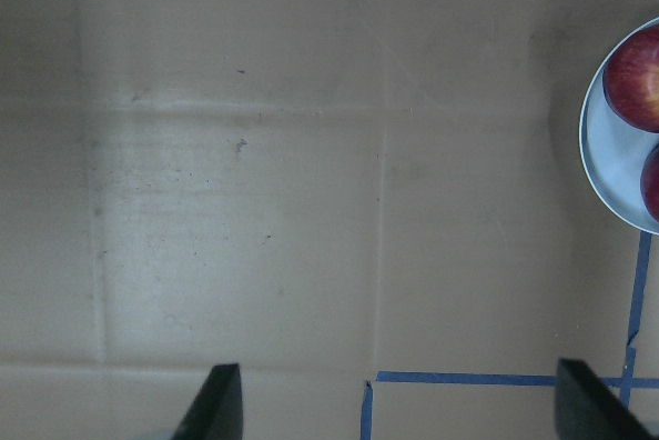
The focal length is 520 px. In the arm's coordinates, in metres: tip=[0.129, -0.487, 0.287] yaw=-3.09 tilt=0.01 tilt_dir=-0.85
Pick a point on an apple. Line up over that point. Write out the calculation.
Apple: at (657, 73)
Going straight down, the gripper lands at: (374, 220)
Gap right in the image ≈ 0.197 m
Gap up in the image ≈ 0.111 m
Image right, in the arm's axes = (cos(yaw), sin(yaw)) = (cos(-3.09), sin(-3.09)) = (-0.999, -0.052)
Image up, in the arm's axes = (-sin(yaw), cos(yaw)) = (0.052, -0.999)
Move = gap right × image right + gap up × image up = 0.197 × (-0.999, -0.052) + 0.111 × (0.052, -0.999) = (-0.191, -0.121) m
New position = tip + move = (0.129, -0.487) + (-0.191, -0.121) = (-0.062, -0.608) m
Length of the move = √((-0.191)² + (-0.121)²) = 0.226 m
Lined up before moving (within 0.02 m)? 0.226 ≥ 0.02, so no
